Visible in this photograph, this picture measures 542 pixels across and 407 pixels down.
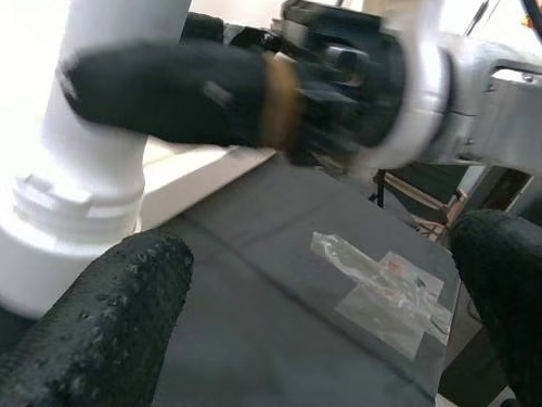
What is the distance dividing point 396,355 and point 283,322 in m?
0.08

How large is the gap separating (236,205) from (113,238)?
0.17 metres

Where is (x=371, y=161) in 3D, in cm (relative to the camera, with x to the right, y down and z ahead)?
(4.1, -1.7, 17.9)

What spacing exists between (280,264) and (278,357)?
0.09m

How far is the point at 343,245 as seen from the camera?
39.1 cm

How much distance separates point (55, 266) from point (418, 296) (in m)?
0.29

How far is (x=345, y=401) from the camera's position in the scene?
232 mm

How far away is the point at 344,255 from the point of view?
1.231 feet

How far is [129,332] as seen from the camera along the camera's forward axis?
6.9 cm

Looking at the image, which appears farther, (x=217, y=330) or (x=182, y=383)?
(x=217, y=330)

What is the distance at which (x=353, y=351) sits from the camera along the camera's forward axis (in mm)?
271

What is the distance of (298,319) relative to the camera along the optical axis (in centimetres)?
27.6

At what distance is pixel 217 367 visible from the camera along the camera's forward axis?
215mm

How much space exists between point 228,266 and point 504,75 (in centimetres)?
19.5

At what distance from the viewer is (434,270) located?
16.77 inches

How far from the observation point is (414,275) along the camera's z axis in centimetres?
39.9

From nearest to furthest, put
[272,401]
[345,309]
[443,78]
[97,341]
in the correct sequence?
1. [97,341]
2. [443,78]
3. [272,401]
4. [345,309]

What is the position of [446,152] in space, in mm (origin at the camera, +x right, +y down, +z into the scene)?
(79, -23, 192)

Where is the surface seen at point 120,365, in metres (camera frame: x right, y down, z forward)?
(-0.022, 0.024, 0.066)

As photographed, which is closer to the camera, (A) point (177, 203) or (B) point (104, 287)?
(B) point (104, 287)

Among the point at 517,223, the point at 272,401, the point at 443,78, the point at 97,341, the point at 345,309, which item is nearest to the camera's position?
the point at 97,341

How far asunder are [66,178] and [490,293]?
0.17 m

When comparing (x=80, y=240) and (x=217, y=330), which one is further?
(x=217, y=330)
